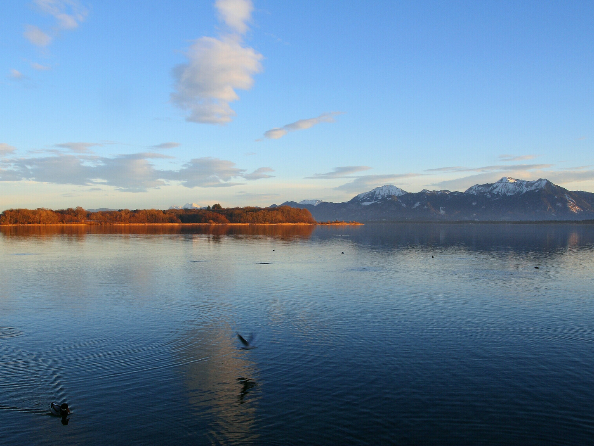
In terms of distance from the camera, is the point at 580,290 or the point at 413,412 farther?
the point at 580,290

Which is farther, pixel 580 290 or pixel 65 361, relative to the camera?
pixel 580 290

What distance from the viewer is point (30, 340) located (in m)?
19.0

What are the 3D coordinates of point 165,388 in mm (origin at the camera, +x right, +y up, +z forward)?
(-4491, -5653, 13973)

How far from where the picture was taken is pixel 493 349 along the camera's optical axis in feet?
60.9

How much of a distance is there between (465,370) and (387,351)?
10.7ft

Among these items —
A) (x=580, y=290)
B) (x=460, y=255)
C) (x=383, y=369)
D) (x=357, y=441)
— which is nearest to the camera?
(x=357, y=441)

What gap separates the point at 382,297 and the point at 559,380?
593 inches

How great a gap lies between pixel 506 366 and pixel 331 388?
7.46 meters

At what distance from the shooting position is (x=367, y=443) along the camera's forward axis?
1110 centimetres

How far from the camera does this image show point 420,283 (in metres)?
36.8

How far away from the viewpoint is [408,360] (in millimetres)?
17033

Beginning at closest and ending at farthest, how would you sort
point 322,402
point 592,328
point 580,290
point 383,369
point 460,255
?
point 322,402 < point 383,369 < point 592,328 < point 580,290 < point 460,255

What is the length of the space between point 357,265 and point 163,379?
125 ft

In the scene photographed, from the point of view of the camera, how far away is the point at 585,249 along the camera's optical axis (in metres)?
75.4

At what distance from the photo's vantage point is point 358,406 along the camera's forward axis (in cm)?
1300

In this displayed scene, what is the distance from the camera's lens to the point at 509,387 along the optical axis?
14.6 meters

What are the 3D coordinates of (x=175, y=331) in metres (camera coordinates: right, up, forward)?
(-6.21, -5.57, 21.00)

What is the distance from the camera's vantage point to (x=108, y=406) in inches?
497

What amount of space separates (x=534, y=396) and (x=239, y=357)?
10.8 metres

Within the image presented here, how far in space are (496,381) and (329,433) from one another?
7.18 m

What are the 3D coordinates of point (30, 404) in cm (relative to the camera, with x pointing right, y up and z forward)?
(-835, -571, 1269)
